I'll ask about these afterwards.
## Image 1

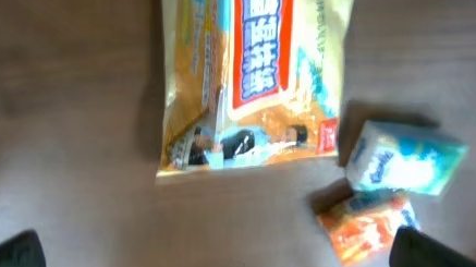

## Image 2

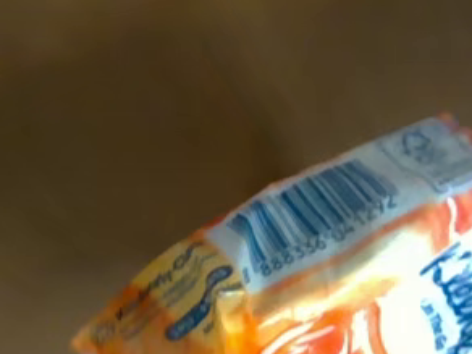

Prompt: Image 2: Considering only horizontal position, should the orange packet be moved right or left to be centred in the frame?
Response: left

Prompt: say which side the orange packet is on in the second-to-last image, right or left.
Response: right

